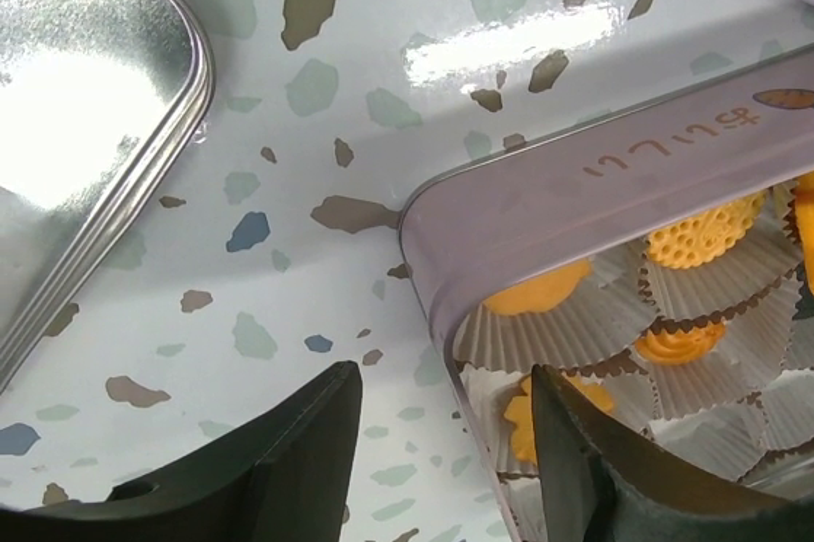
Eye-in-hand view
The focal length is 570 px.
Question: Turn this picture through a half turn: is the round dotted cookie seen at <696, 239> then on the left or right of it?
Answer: Left

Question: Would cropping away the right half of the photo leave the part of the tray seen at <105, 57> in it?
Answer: Yes

